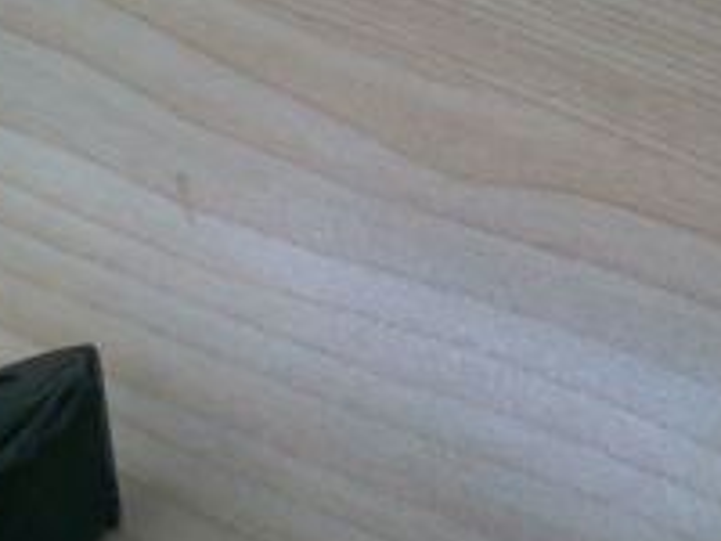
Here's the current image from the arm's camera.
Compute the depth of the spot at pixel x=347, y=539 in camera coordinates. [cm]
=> 9.4 centimeters
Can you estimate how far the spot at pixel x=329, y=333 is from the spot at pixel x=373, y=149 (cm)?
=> 3.2 centimeters
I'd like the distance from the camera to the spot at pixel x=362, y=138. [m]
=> 0.124 meters
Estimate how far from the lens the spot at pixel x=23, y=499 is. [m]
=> 0.068 meters
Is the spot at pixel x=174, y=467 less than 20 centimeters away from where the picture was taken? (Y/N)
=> Y
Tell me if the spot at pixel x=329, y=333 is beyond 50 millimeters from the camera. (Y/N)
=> Y
